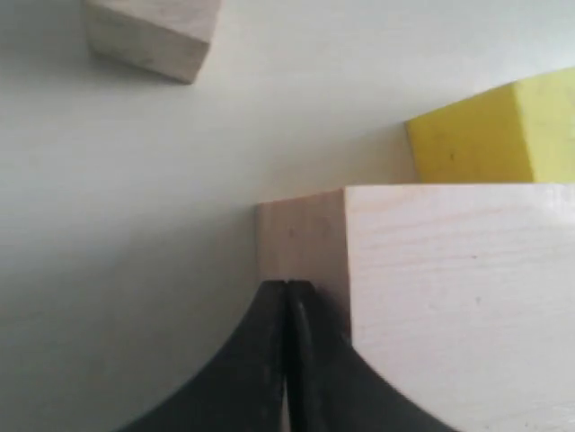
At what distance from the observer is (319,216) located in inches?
4.39

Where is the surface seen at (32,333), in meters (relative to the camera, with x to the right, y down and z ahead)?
(-0.084, 0.045, 0.148)

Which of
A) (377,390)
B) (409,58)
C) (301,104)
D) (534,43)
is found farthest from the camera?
(534,43)

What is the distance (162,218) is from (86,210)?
25mm

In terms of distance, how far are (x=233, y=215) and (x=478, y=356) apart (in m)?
0.10

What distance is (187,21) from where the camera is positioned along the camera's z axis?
0.13 m

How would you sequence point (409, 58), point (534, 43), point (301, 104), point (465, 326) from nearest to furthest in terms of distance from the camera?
point (465, 326)
point (301, 104)
point (409, 58)
point (534, 43)

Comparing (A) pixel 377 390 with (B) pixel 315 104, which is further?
(B) pixel 315 104

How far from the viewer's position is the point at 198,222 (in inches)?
6.64

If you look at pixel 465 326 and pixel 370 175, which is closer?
pixel 465 326

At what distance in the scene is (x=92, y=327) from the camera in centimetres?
15.4

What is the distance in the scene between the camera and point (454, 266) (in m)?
0.10

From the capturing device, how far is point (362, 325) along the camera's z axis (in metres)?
0.10

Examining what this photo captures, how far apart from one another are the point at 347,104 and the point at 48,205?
124mm

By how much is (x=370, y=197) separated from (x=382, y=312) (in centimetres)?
2.5

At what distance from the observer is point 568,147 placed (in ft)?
0.50

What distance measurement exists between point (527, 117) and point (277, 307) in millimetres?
108

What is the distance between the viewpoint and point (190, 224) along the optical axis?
0.17 m

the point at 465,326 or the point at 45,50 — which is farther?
the point at 45,50

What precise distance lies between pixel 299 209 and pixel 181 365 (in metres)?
0.08

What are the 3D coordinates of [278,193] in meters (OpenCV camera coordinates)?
(-0.003, -0.001, 0.181)

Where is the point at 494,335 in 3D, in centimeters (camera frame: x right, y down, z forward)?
(5.0, 3.3, 10.6)

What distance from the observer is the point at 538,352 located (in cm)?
11.0
